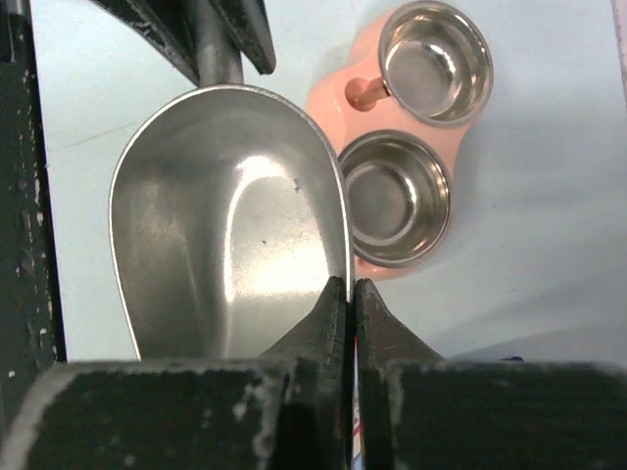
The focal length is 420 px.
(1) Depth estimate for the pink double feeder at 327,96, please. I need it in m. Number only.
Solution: 0.40
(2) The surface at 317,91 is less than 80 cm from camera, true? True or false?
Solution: True.
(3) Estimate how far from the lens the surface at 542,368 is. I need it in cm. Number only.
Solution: 3
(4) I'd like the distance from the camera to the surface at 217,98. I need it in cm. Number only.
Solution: 14
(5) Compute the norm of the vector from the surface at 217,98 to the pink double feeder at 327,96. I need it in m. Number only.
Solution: 0.28
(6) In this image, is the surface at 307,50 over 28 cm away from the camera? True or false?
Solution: True.
